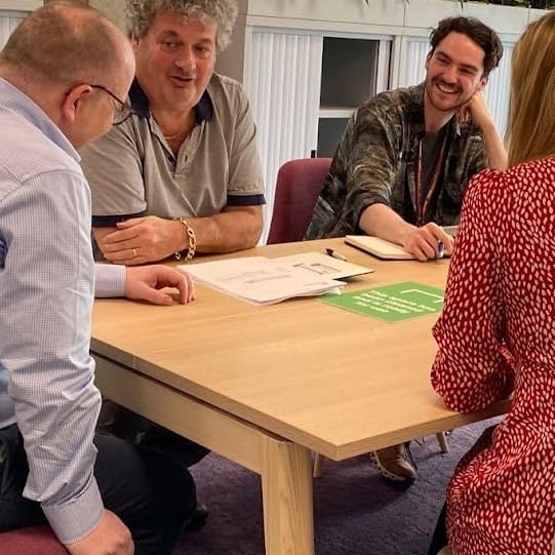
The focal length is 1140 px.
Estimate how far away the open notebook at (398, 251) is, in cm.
277.9
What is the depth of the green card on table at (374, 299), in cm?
232.8
